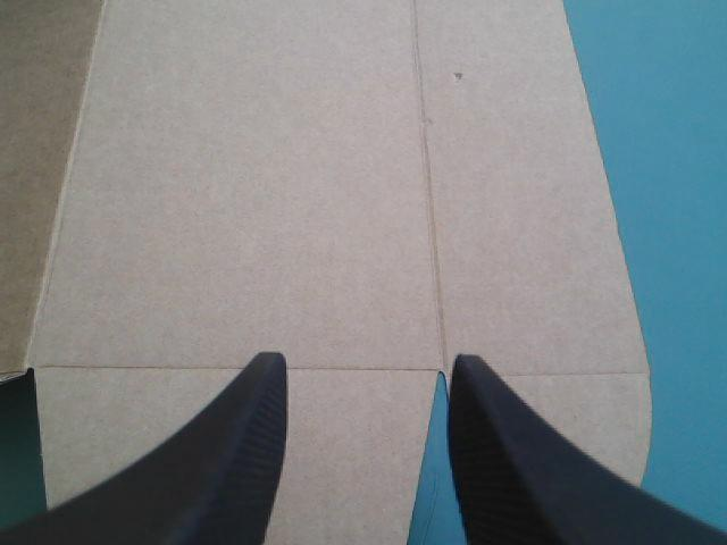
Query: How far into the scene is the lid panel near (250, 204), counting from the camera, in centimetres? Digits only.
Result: 30.1
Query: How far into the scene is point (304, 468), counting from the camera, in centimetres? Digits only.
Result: 25.0
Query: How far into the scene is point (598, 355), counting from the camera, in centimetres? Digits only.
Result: 27.9
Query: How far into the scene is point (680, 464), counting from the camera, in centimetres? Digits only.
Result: 26.0
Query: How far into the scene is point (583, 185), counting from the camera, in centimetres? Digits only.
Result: 31.9
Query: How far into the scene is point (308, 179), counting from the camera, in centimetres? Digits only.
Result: 31.1
